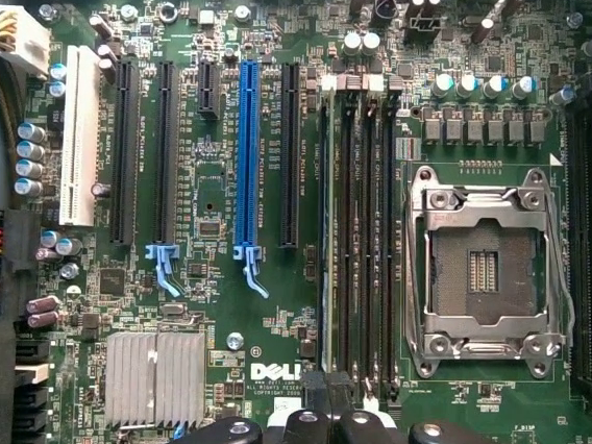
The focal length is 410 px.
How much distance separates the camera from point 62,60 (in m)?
0.212

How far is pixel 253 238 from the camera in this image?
196 millimetres

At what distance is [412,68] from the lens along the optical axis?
0.680 ft

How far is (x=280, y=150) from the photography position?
20.1 cm

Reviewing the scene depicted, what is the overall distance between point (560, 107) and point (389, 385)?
6.41 inches

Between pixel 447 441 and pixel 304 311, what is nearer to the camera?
pixel 447 441

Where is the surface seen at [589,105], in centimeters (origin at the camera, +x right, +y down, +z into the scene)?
(14.3, -5.7, 19.5)

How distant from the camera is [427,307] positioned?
196 millimetres

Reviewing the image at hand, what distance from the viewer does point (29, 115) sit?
21.0cm

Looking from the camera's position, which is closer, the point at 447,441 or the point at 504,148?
the point at 447,441

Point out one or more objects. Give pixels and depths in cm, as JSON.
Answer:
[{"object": "empty processor socket", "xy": [485, 268], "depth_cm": 19.8}, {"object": "silver heat sink", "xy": [153, 379], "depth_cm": 19.2}, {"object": "ram", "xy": [324, 232], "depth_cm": 19.2}]

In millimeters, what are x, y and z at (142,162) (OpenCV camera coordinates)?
(-77, -30, 208)

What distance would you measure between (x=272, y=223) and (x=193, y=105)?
0.237 ft

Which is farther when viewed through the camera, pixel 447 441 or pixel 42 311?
pixel 42 311

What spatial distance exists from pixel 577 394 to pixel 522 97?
0.490 ft

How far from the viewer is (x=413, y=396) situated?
19.6cm

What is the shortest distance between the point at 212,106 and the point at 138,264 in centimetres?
8.5

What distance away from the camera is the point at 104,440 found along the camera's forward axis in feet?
0.651
